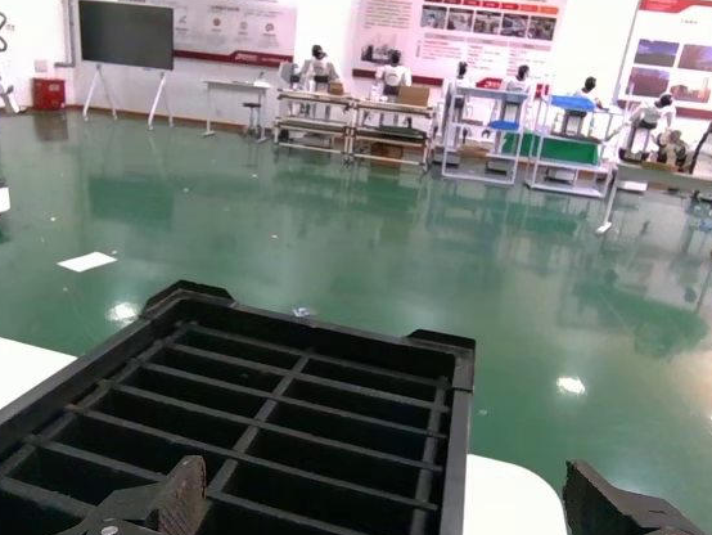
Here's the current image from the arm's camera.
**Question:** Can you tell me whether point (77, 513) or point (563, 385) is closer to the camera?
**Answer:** Point (77, 513)

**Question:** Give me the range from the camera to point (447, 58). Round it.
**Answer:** 663 cm

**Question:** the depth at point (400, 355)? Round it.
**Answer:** 51 cm

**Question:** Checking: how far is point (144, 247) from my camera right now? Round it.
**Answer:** 310 cm

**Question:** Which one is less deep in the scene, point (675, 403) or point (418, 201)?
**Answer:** Point (675, 403)

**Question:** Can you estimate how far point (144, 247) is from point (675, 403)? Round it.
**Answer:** 291 cm

